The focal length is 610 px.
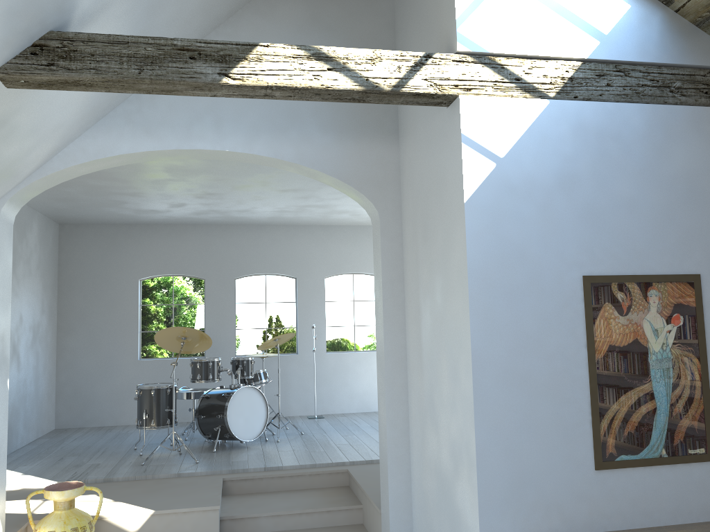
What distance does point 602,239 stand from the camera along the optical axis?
136 inches

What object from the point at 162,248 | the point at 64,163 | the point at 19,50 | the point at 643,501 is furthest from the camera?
the point at 162,248

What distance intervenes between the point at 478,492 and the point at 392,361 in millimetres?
1412

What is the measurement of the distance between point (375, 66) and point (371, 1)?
168cm

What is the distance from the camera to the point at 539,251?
11.0 feet

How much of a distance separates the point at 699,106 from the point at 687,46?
0.37 meters

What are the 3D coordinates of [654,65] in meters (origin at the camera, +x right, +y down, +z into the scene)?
(1.79, -1.20, 3.67)

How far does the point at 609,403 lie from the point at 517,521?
0.81 meters

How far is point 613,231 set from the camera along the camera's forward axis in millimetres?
3464

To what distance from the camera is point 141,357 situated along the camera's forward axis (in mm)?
9114

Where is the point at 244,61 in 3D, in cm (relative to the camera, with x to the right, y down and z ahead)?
(-57, -106, 319)

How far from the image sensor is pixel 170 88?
3190 millimetres

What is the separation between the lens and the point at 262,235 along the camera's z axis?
952 cm

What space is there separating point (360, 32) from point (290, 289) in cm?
551

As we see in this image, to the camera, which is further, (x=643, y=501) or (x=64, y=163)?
(x=64, y=163)

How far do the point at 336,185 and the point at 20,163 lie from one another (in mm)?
2129

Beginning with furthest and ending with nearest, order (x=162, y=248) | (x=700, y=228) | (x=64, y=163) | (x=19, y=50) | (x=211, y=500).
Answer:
(x=162, y=248), (x=211, y=500), (x=64, y=163), (x=700, y=228), (x=19, y=50)

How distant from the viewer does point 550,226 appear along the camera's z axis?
3.39 meters

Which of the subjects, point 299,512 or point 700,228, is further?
point 299,512

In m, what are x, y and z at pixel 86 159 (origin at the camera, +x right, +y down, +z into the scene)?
(-1.83, -0.73, 4.19)

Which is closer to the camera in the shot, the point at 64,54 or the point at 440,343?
the point at 64,54

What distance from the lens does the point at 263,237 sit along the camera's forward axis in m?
9.53

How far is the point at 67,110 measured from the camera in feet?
12.4
